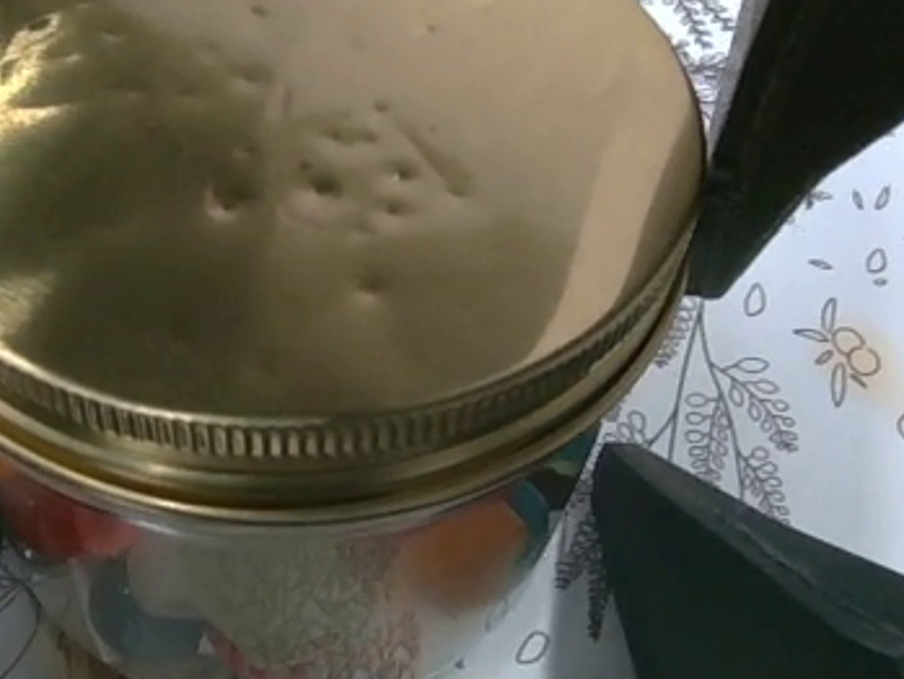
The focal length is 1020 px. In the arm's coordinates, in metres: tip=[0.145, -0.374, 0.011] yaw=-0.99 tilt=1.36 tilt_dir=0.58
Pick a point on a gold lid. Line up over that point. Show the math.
Gold lid: pixel (260, 180)
Spot straight below the gripper: (296, 430)
Error right in the image ≈ -0.001 m
Error up in the image ≈ -0.004 m
Image right, in the arm's axes = (cos(yaw), sin(yaw)) = (cos(-0.99), sin(-0.99)) = (0.549, -0.836)
Image up, in the arm's axes = (-sin(yaw), cos(yaw)) = (0.836, 0.549)
Move = error right * image right + error up * image up = -0.001 * (0.549, -0.836) + (-0.004) * (0.836, 0.549) = (-0.004, -0.001) m
Goal = tip + move = (0.145, -0.374) + (-0.004, -0.001) = (0.141, -0.375) m
Length of the move = sqrt((-0.004)^2 + (-0.001)^2) = 0.004 m
Already lined up (within 0.02 m)? 0.004 < 0.02, so yes
